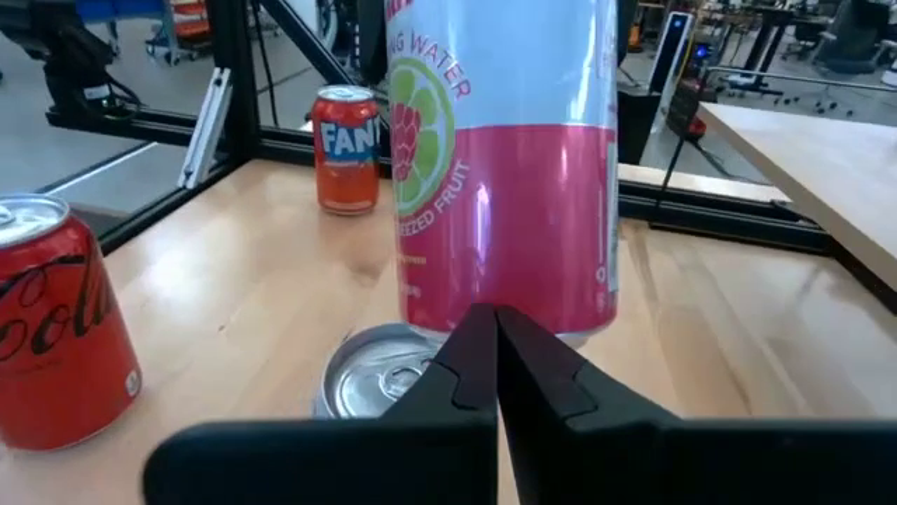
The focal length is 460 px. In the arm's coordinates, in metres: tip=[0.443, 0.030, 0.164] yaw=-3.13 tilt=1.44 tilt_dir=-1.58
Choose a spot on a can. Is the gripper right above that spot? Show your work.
Can: at (506, 167)
Spot straight below the gripper: (492, 329)
Error right in the picture ~ -0.001 m
Error up in the picture ~ 0.015 m
Picture right, in the arm's axes = (cos(yaw), sin(yaw)) = (cos(-3.13), sin(-3.13)) = (-1.000, -0.012)
Picture up, in the arm's axes = (-sin(yaw), cos(yaw)) = (0.012, -1.000)
Move = error right * picture right + error up * picture up = -0.001 * (-1.000, -0.012) + 0.015 * (0.012, -1.000) = (0.001, -0.015) m
New position = tip + move = (0.443, 0.030) + (0.001, -0.015) = (0.444, 0.015) m
Length of the move = sqrt(0.001**2 + (-0.015)**2) = 0.015 m
Lined up (within 0.02 m)? 0.015 < 0.02, so yes
